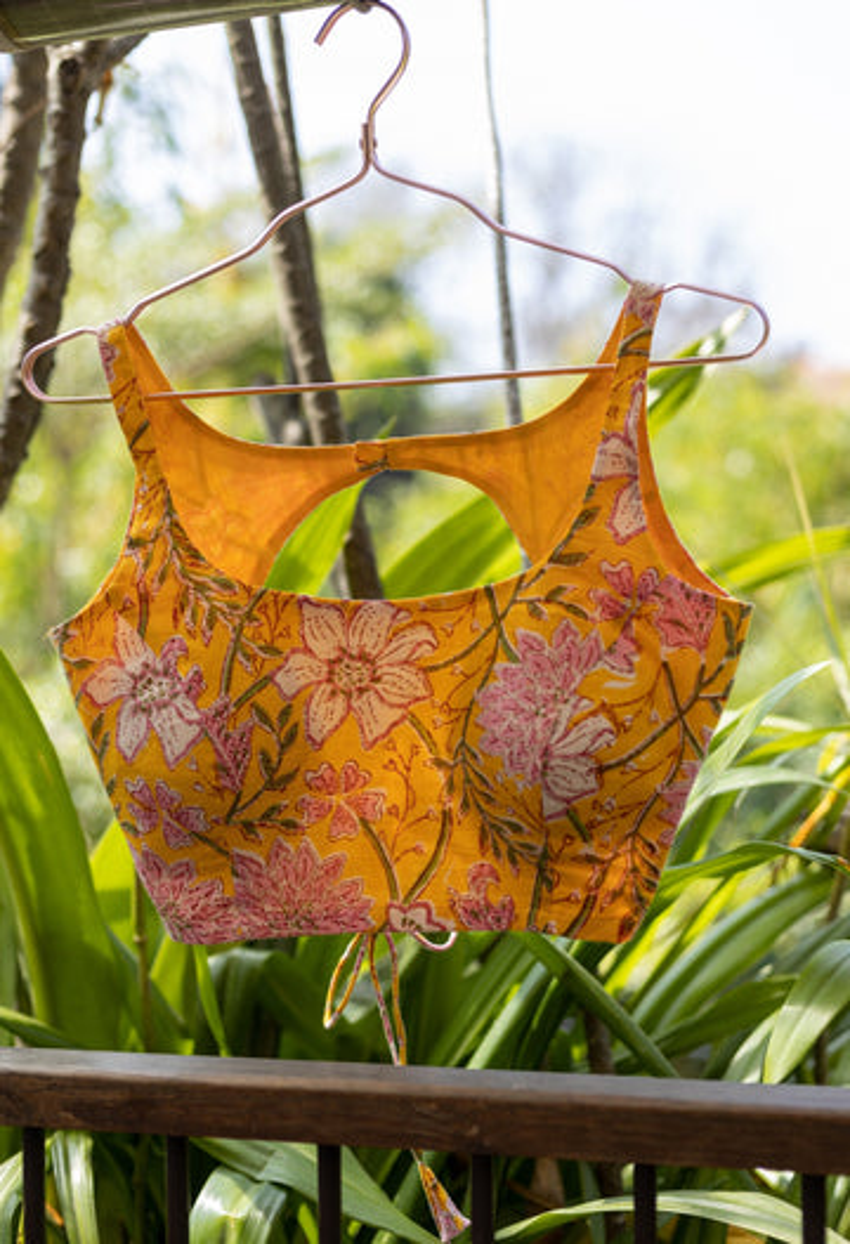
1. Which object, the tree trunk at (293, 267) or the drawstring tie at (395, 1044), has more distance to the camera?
the tree trunk
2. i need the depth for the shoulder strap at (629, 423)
around 112.0 centimetres
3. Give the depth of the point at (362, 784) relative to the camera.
around 116.7 centimetres
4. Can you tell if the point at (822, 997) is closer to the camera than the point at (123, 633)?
no
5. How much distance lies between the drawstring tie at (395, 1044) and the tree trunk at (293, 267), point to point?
around 87.0 centimetres
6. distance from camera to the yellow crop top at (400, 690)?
around 116.2 centimetres
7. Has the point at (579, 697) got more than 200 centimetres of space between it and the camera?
no
